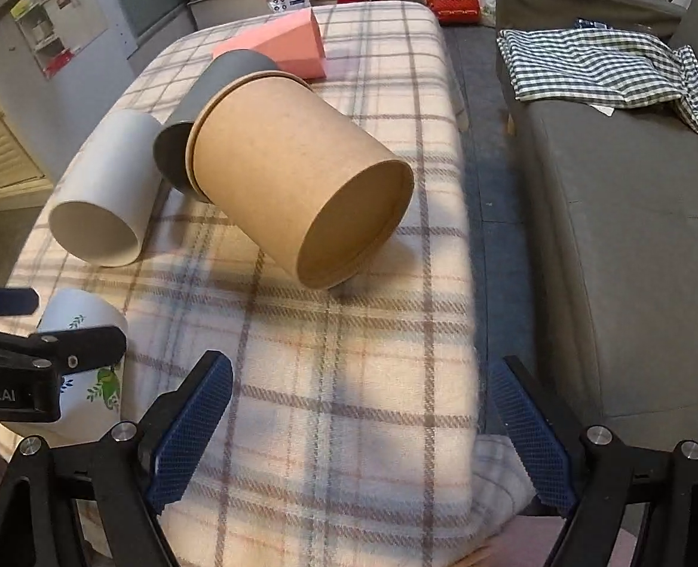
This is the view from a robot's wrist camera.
**How far away does the plaid-blanketed worktop at pixel (339, 394) sit from the point where this was shot, in centimeters?**
16.7 cm

**I'd like the distance from the camera to the spot at pixel (508, 340). [centimeters]**
66.5 cm

**Please compute the straight-line distance between the spot at pixel (181, 29) and the spot at pixel (438, 290). [centimeters]**
208.0 cm

**How far does the camera sit from the kraft tub at pixel (291, 178), in centimeters?**
13.8 cm

**distance from the plaid-blanketed worktop at pixel (339, 394) to the grey sofa at pixel (662, 226), in centimeters?**
53.2 cm

**What distance separates the spot at pixel (181, 29) from the camera, in centimeters?**
146.6 cm

